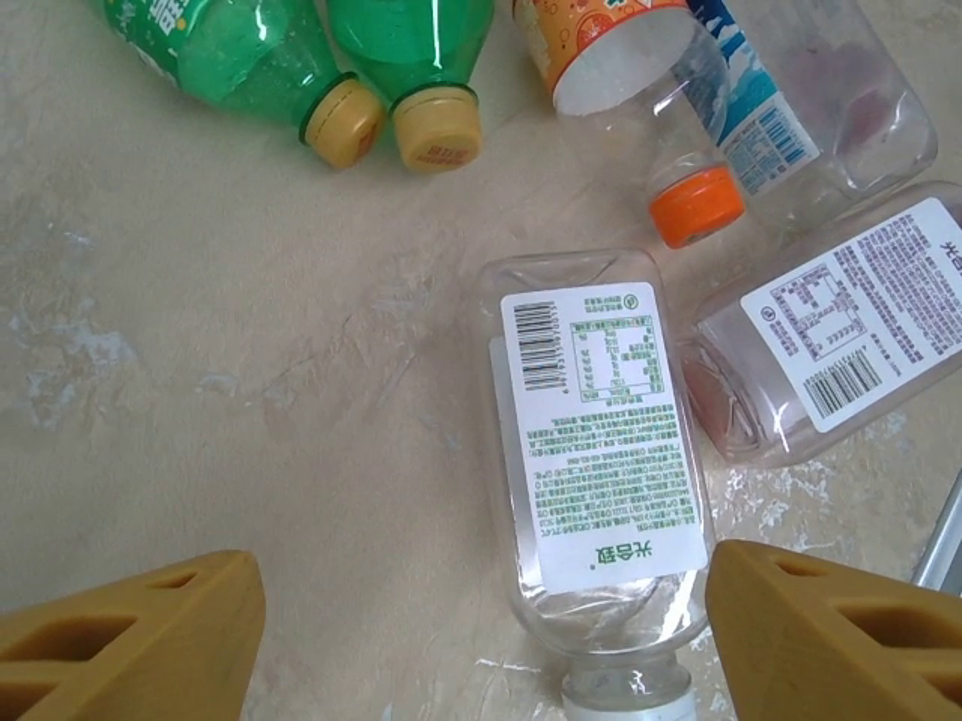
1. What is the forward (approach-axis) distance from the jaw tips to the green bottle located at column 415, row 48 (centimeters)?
16
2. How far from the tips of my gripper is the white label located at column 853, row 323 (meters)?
0.18
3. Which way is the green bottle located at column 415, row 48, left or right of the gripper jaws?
left
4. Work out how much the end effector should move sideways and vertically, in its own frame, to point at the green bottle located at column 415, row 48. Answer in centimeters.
2 to the left; 8 up
